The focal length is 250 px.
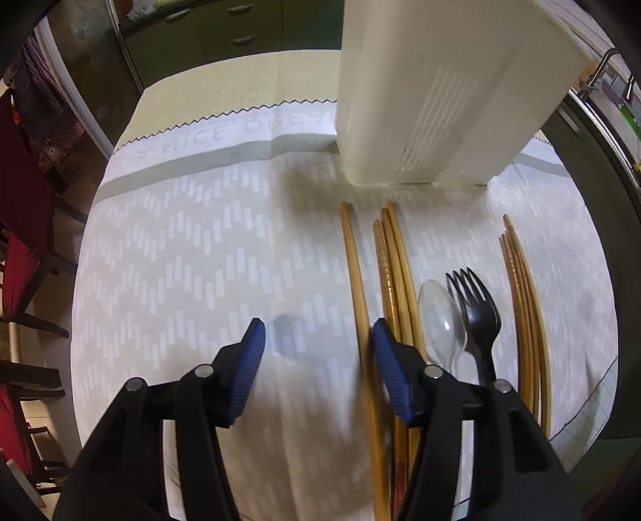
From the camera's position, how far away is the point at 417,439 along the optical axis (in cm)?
10.1

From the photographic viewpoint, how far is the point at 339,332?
12.6 cm

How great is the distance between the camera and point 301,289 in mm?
133

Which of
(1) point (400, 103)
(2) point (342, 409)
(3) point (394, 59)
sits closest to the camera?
(3) point (394, 59)

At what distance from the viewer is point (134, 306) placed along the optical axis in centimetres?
12.5

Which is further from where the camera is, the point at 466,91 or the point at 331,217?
the point at 331,217

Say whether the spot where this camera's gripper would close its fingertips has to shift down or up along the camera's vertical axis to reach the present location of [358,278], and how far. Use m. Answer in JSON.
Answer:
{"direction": "up", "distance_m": 0.027}

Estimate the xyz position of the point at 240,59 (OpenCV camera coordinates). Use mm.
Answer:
(-105, -279, 236)

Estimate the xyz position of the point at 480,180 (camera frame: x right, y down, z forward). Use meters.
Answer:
(0.132, -0.068, 0.159)

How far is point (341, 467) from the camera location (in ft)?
0.326

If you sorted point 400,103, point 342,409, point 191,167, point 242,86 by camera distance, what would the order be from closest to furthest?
point 400,103, point 342,409, point 191,167, point 242,86

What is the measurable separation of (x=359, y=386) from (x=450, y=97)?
153mm

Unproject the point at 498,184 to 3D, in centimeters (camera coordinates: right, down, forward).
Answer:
(16.3, -7.3, 17.1)

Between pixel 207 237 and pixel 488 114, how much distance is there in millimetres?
182

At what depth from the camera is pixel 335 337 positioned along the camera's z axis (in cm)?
12.5

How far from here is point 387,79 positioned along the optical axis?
7.9cm

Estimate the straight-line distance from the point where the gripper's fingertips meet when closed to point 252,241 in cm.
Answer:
6.3

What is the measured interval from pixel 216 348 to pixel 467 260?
164 millimetres

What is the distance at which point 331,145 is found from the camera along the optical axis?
171 millimetres

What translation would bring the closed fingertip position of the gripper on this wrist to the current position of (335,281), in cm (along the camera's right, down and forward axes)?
(1.0, -2.5, 0.5)

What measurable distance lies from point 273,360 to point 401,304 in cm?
7.5

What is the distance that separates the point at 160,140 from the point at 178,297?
0.159 meters

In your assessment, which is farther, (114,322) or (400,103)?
(114,322)

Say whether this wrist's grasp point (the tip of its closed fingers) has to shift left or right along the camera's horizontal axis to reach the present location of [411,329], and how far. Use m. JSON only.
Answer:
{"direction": "right", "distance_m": 0.052}

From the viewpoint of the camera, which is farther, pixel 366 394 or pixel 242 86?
pixel 242 86

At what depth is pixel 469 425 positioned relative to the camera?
109mm

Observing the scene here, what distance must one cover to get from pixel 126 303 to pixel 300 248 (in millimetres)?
123
